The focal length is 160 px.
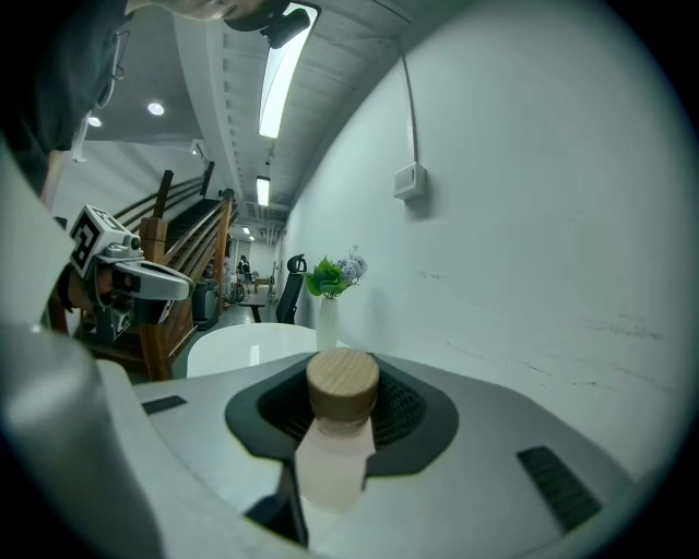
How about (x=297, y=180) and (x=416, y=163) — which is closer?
(x=416, y=163)

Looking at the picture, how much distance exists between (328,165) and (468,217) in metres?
1.349

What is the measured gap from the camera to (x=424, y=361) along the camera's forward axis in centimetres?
37.3

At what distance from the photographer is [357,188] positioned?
0.754 m

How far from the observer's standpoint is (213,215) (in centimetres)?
214.1

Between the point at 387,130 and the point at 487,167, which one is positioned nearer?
the point at 487,167

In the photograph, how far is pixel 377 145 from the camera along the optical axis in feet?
2.016

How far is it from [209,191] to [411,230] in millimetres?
6371

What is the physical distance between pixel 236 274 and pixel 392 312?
14.881ft

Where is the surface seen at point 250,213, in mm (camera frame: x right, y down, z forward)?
(-2515, -1646, 3682)

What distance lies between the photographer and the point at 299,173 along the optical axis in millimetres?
2469

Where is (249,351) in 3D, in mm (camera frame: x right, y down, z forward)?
(-351, 258, 501)

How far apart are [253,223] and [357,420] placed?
4.713 m

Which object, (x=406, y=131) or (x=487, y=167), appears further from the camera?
(x=406, y=131)

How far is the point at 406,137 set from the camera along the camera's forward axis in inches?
17.94

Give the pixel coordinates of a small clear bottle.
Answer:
(336, 438)

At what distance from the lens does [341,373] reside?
6.9 centimetres

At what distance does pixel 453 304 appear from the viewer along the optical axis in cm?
32.6
